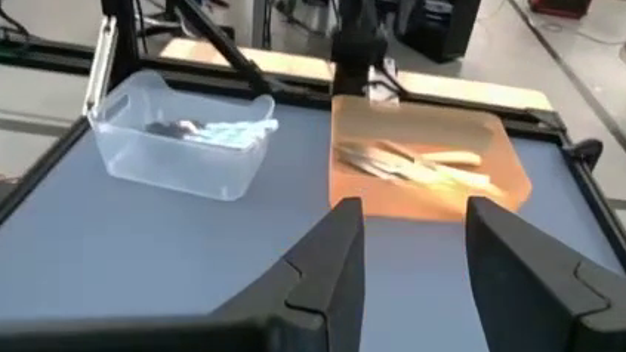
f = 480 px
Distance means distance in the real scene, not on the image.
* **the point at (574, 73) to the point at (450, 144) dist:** 3.05 meters
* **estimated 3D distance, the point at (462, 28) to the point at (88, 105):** 2.65 meters
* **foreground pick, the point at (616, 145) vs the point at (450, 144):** the point at (450, 144)
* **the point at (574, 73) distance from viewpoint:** 3.19 meters
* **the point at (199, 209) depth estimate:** 0.60 meters
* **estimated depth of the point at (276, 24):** 2.91 meters
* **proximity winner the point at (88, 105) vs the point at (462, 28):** the point at (88, 105)
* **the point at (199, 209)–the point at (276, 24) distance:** 2.50 meters
